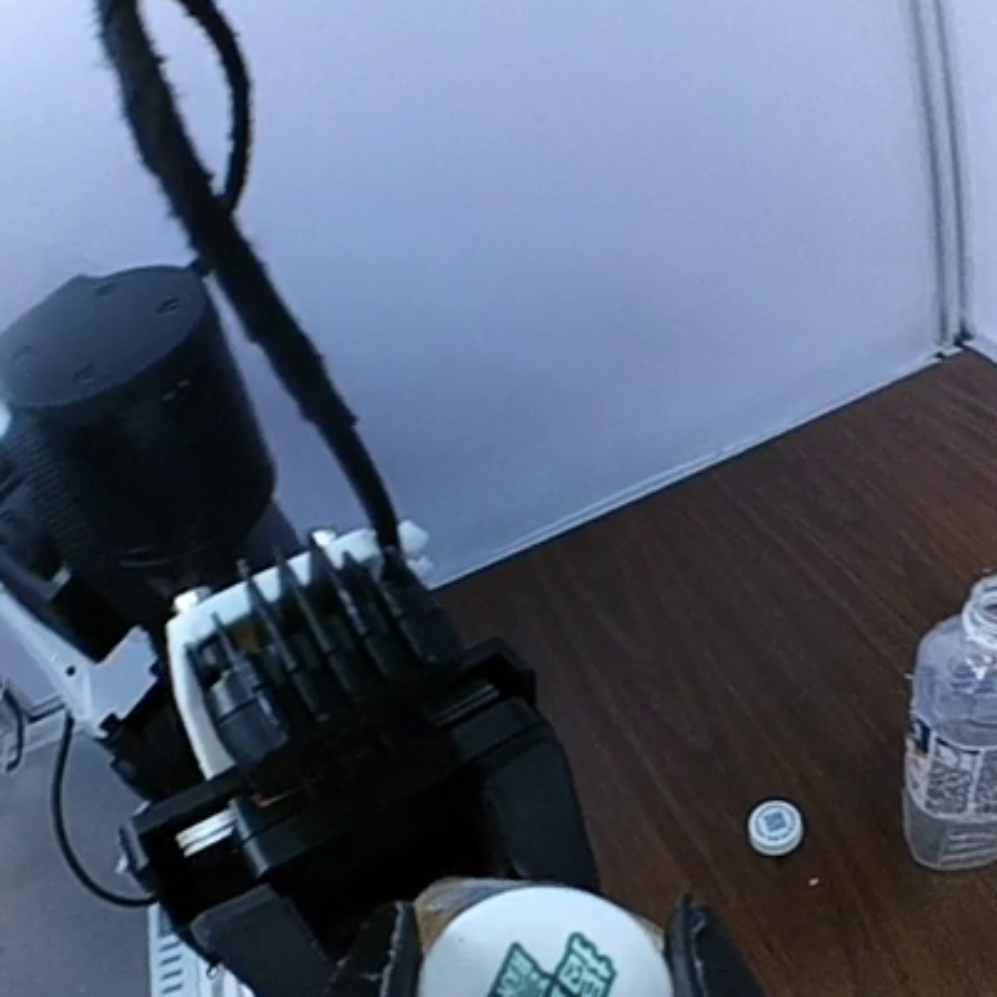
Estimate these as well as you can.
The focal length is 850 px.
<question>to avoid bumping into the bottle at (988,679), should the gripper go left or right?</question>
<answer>left</answer>
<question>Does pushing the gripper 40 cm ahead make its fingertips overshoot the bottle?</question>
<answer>Yes.</answer>
